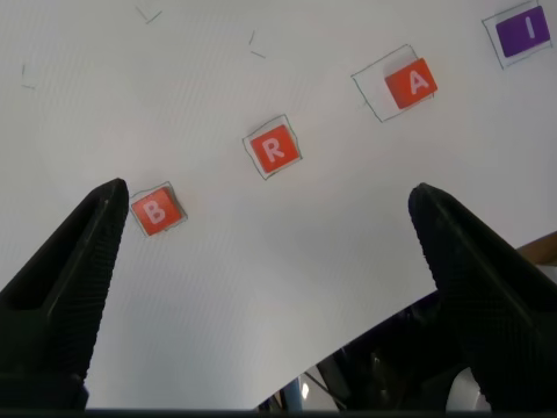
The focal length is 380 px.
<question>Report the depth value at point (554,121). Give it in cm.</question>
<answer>35.8 cm</answer>
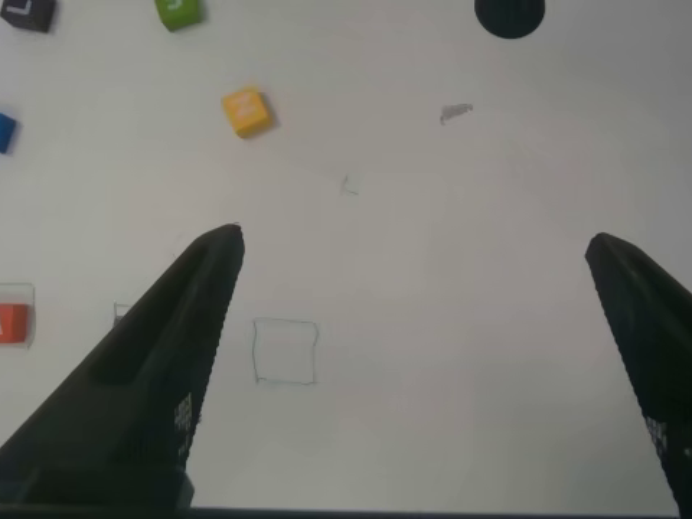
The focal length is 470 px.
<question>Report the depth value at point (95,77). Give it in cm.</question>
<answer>39.8 cm</answer>
